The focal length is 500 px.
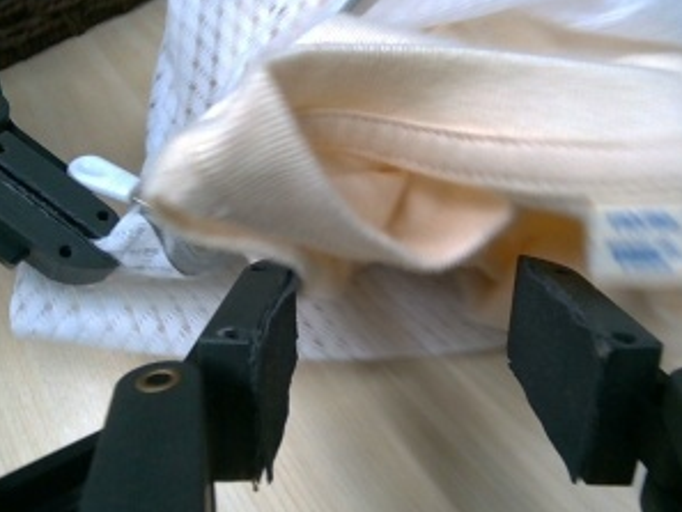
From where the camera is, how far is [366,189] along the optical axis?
0.303 feet

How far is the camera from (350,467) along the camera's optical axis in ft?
0.46

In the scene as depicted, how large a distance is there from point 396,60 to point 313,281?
4.4 centimetres

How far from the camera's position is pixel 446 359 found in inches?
5.99

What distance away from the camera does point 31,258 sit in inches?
4.88

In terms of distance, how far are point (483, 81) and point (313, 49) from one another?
29 millimetres

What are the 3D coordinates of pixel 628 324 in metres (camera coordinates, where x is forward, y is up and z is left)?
(0.071, -0.010, -0.042)

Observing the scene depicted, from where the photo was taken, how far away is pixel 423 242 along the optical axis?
0.09m

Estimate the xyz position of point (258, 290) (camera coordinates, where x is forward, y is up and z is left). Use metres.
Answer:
(0.083, -0.006, 0.014)

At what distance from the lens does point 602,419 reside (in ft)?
0.22

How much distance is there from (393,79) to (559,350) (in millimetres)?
52

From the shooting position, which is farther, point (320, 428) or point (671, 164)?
point (320, 428)

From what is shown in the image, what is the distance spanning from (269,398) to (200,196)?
0.04m

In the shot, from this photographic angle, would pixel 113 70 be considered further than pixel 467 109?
Yes

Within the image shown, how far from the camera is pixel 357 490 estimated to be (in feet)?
0.45

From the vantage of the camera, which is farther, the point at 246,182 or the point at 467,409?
the point at 467,409

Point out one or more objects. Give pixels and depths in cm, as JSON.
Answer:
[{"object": "peach garment", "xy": [444, 152], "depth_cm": 8.6}]

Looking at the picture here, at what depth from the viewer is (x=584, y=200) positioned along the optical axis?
0.275ft
